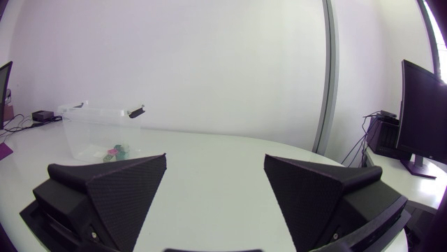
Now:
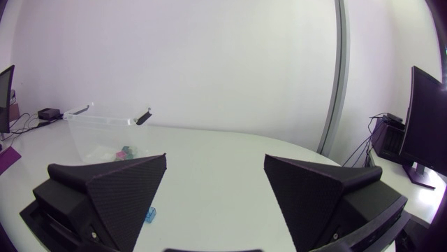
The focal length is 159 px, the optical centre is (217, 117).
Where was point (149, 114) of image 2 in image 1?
[142, 110]
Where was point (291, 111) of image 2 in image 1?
[284, 114]
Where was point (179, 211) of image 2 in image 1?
[172, 206]
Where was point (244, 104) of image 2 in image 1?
[236, 107]
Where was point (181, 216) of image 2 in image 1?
[174, 212]
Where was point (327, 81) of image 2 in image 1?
[319, 83]
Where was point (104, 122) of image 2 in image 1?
[98, 115]
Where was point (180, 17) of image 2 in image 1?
[174, 22]
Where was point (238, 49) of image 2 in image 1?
[230, 53]
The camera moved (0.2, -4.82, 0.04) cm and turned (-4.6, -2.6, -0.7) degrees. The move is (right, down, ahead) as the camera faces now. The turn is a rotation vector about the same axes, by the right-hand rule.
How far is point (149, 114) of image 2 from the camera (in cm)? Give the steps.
Match in image 1: (142, 110)
Lens distortion: too large to triangulate
Depth: about 45.8 cm
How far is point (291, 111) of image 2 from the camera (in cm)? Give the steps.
Match in image 1: (284, 114)
Lens distortion: too large to triangulate
Depth: about 81.0 cm
